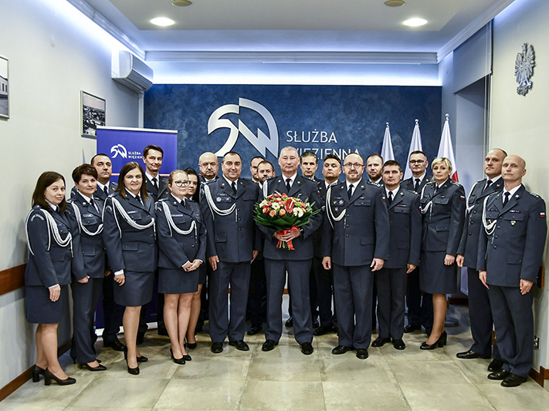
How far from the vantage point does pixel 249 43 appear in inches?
278

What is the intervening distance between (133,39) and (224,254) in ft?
12.7

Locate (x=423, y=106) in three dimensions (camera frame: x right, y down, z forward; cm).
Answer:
(231, -155, 759)

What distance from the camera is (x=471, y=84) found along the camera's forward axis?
643 cm

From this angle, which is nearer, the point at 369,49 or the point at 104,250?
the point at 104,250

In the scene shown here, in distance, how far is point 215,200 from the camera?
465cm

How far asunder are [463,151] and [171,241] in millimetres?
4574

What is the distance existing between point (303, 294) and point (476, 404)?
5.68 ft

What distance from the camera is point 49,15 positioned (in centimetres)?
464

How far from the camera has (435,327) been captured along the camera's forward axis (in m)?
4.87

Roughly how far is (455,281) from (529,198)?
3.92ft

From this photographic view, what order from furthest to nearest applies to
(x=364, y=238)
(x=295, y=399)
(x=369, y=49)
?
(x=369, y=49)
(x=364, y=238)
(x=295, y=399)

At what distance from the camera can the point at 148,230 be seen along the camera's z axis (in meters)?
4.21

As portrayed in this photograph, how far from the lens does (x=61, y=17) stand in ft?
16.1

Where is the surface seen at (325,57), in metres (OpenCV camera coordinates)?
(0.77, -2.25, 7.45)

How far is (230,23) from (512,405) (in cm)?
457

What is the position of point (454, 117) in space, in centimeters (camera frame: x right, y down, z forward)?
(258, -126, 701)

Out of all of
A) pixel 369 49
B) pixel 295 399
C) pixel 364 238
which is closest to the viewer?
pixel 295 399

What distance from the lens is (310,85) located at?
761 centimetres

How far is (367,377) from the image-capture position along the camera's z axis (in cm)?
411

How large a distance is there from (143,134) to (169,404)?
313 centimetres

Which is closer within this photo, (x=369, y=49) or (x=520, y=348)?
(x=520, y=348)

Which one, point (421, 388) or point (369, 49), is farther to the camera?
point (369, 49)
